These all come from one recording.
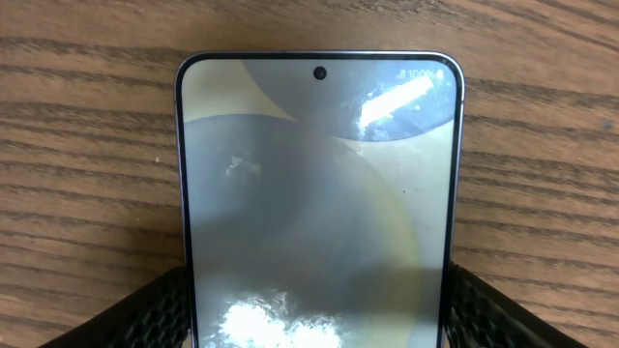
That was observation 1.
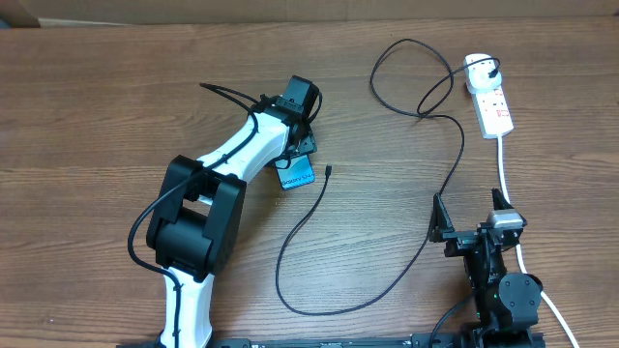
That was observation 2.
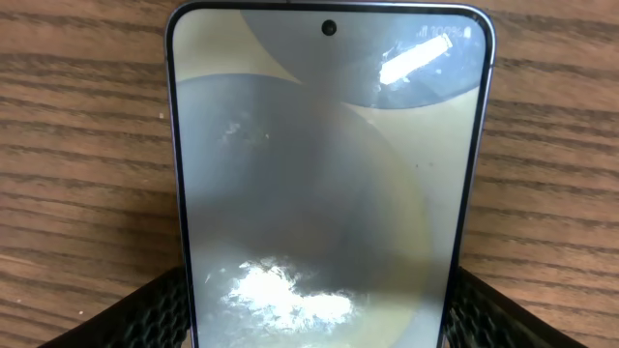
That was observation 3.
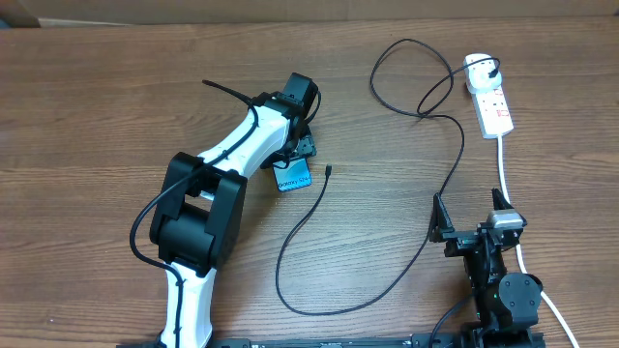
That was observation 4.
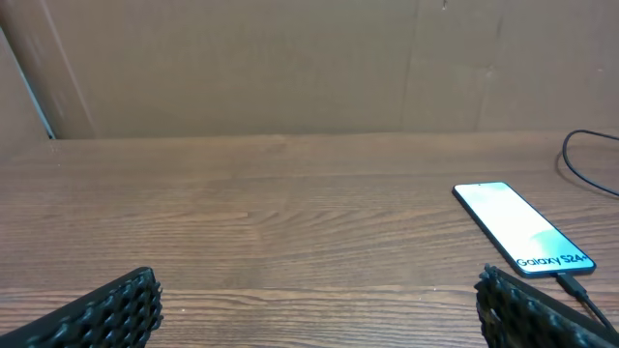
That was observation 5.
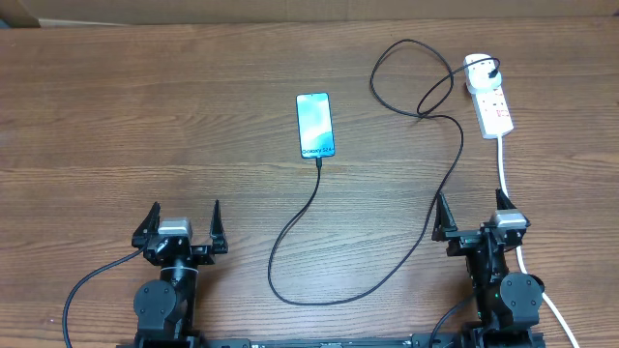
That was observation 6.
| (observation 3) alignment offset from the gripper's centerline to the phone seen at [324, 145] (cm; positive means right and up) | (+0.4, +4.4) |
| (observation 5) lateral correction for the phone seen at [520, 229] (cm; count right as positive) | +23.4 |
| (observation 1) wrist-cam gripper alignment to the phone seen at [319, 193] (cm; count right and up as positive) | (+0.3, +2.9) |
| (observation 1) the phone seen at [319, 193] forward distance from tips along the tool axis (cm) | 0.5 |
